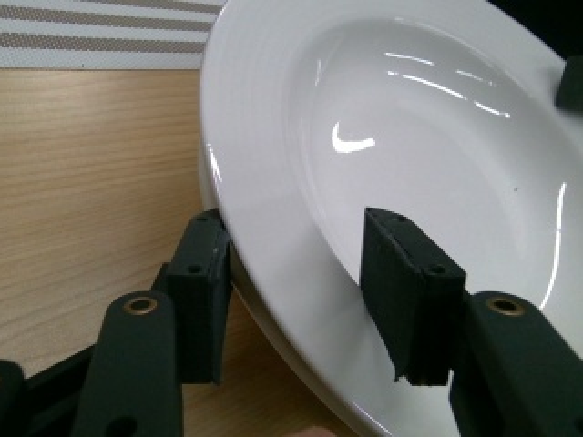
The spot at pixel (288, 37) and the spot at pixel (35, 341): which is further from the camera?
spot at pixel (288, 37)
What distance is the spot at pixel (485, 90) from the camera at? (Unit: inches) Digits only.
7.9
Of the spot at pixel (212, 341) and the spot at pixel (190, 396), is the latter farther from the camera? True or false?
true
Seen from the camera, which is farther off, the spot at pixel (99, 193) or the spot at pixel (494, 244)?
spot at pixel (494, 244)
